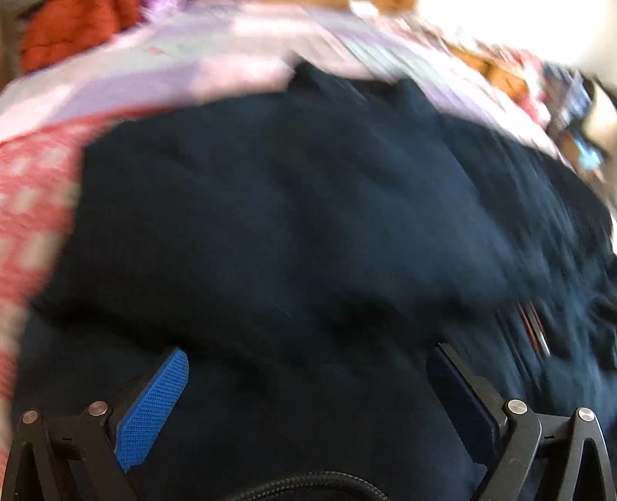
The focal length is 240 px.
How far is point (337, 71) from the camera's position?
38.0 centimetres

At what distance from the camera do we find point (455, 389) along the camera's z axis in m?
0.072

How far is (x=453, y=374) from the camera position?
0.077m

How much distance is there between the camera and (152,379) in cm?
7.1

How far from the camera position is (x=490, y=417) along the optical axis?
48 millimetres

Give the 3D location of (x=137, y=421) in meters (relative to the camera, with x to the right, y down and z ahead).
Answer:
(-0.052, 0.051, 0.051)

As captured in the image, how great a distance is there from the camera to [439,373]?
3.48 inches

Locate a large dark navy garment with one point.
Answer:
(292, 216)

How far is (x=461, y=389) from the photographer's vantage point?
6.8cm

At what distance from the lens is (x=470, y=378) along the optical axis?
0.069m
